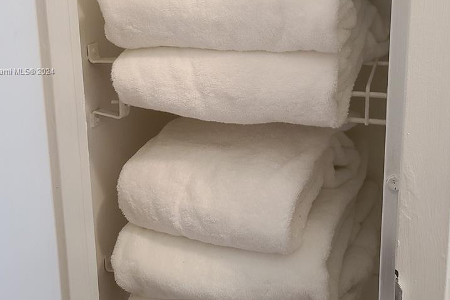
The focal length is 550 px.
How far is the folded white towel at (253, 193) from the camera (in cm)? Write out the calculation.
Edges: (133, 155), (348, 179)
True span ≈ 33.5 cm
Span in the image = √((348 - 133)² + (179 - 155)²) = 216 px
Distance from the camera = focal length × true span / span in the image = 550 × 33.5 / 216 = 85.3 cm
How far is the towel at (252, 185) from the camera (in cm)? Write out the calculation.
Edges: (127, 160), (338, 185)
True span ≈ 32.8 cm
Span in the image = √((338 - 127)² + (185 - 160)²) = 212 px
Distance from the camera = focal length × true span / span in the image = 550 × 32.8 / 212 = 85.1 cm
